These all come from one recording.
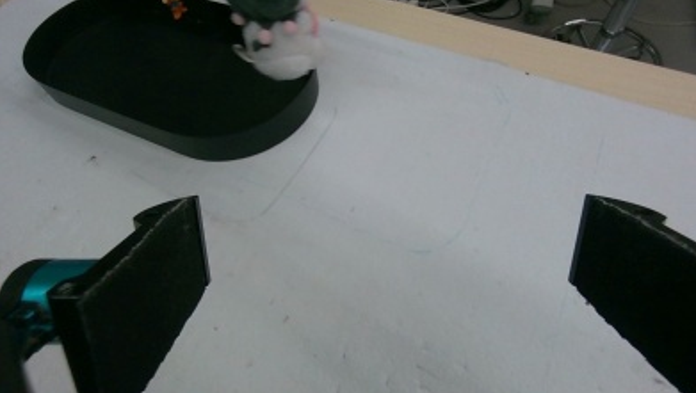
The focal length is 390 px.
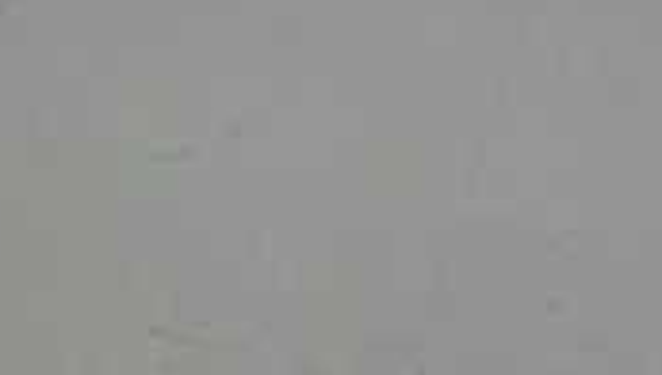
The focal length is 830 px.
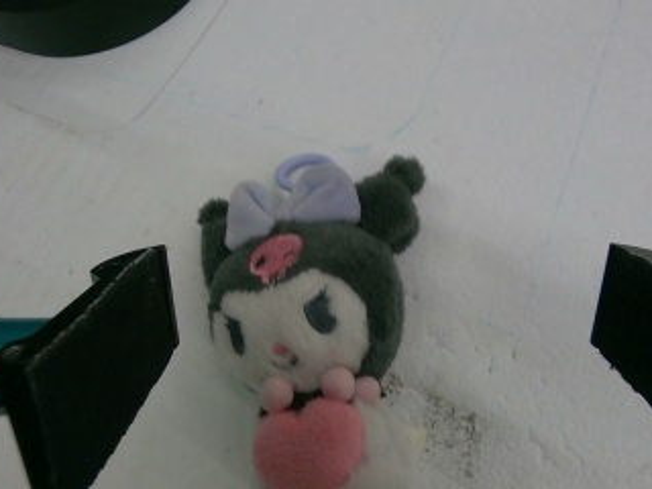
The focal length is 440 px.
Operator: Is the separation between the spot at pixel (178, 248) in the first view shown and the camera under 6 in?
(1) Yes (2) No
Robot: 1
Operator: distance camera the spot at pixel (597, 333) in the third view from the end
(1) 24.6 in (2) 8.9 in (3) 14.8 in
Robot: 2
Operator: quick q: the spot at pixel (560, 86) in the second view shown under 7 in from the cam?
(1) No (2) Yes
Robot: 1
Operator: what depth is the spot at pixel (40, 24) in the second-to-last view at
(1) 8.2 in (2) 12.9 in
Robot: 2
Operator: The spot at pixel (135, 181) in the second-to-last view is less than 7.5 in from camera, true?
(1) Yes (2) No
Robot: 2
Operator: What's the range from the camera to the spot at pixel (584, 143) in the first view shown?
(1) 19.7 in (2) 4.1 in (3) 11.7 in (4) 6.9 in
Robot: 3
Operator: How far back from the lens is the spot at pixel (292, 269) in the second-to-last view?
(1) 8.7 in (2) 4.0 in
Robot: 1
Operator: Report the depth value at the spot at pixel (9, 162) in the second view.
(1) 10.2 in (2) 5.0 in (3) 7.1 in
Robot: 1
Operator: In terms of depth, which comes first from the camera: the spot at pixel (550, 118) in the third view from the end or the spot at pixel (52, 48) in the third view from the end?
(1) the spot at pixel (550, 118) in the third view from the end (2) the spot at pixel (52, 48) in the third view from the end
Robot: 1
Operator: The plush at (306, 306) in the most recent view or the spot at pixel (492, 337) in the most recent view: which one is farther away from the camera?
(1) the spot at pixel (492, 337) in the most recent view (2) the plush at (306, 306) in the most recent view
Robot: 1
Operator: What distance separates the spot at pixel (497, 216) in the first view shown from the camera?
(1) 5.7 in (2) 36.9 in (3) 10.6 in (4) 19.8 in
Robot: 3
